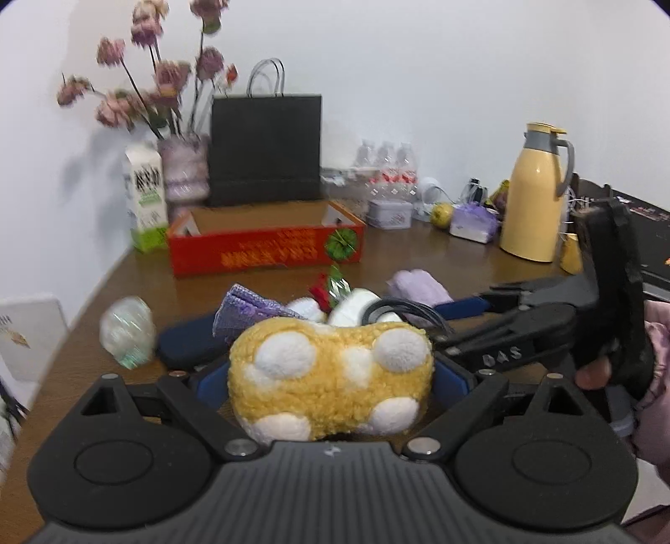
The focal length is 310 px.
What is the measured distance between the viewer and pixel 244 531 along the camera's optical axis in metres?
0.035

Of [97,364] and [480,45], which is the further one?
[480,45]

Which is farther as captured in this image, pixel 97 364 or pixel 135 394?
pixel 97 364

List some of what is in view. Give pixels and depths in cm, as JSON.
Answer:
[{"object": "crumpled plastic bag", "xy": [125, 331], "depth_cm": 25.1}, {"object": "tin", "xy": [389, 214], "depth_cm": 77.6}, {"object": "yellow thermos", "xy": [536, 192], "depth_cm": 55.8}]

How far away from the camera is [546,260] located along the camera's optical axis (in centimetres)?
60.1

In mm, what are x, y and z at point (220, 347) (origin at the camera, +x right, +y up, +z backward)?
(-106, -65, -277)

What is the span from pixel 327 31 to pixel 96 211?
79.3cm

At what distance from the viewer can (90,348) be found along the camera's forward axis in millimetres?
283

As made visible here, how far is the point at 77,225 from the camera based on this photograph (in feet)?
2.099

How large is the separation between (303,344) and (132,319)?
0.778ft

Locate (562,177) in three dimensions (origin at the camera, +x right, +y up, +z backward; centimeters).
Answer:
(50.5, 22.4, -52.9)

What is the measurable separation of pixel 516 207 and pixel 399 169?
0.361 meters

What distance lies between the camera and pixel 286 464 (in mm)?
53

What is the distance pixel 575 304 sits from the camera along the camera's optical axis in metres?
0.158

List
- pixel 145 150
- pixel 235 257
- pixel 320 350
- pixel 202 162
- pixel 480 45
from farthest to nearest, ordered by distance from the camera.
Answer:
pixel 480 45
pixel 202 162
pixel 145 150
pixel 235 257
pixel 320 350

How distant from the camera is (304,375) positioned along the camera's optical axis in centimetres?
11.0

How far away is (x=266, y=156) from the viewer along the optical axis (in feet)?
2.147

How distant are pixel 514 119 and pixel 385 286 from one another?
3.172 ft
